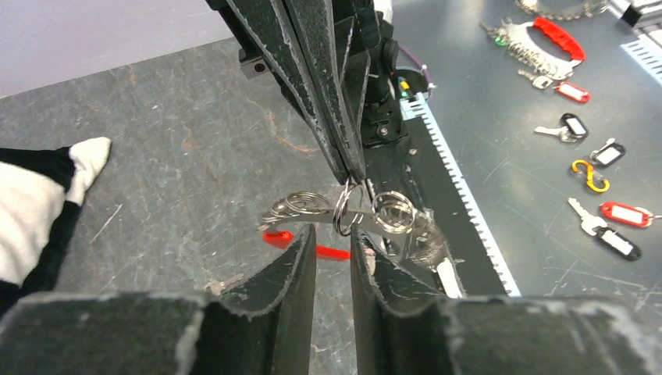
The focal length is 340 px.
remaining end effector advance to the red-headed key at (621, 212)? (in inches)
6.0 in
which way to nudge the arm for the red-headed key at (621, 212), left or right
right
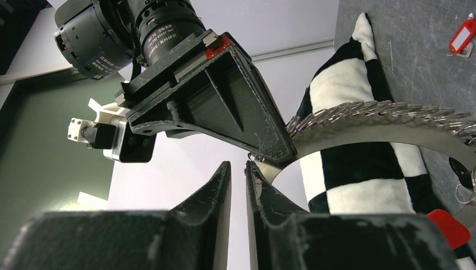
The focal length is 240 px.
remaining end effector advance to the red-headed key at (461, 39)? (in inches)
8.5 in
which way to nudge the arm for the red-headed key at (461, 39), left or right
right
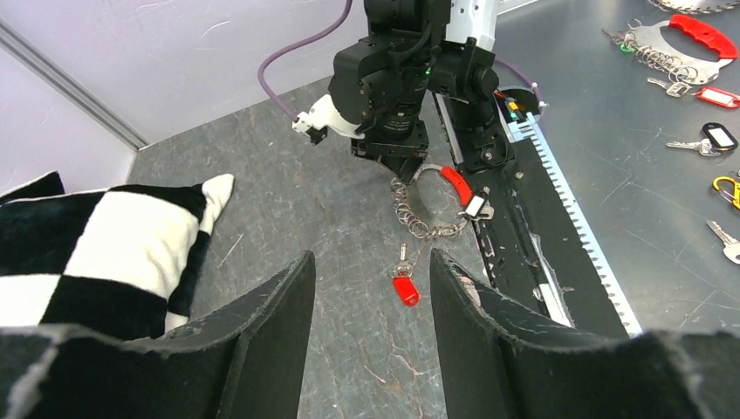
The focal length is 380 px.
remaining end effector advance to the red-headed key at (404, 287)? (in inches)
6.1 in
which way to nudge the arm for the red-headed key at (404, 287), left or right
right
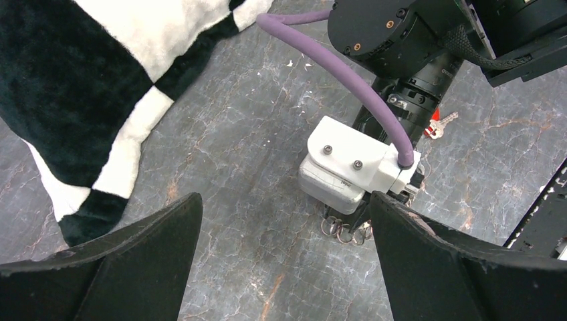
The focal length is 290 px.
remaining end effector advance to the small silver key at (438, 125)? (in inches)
7.6 in
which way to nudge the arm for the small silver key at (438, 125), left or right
right
